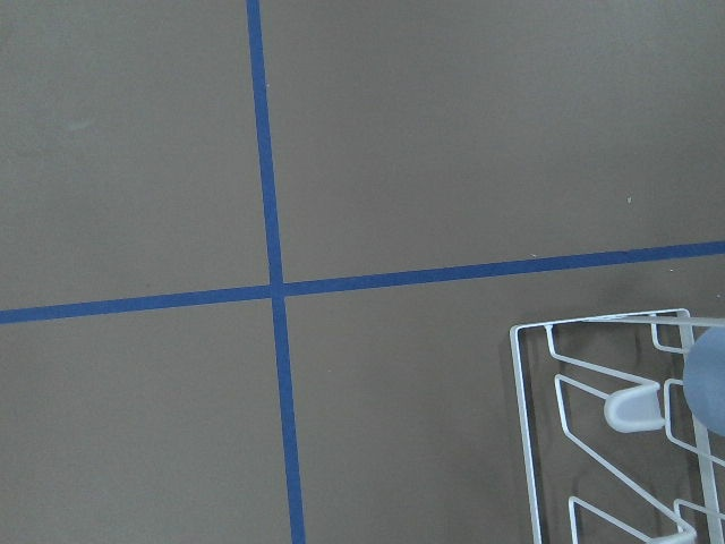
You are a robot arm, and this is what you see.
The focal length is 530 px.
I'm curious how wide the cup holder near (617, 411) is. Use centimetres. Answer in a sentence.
In reality, the cup holder near (617, 411) is 2.6 centimetres wide.
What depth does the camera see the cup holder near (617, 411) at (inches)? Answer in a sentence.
Looking through the camera, the cup holder near (617, 411) is about 9.4 inches away.
